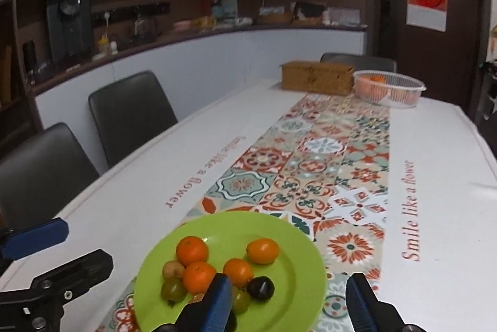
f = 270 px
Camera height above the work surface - 25.8 cm
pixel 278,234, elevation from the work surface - 1.7 cm
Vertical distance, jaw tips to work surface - 14.9 cm
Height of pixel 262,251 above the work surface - 2.9 cm
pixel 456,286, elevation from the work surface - 0.0 cm
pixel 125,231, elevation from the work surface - 0.0 cm
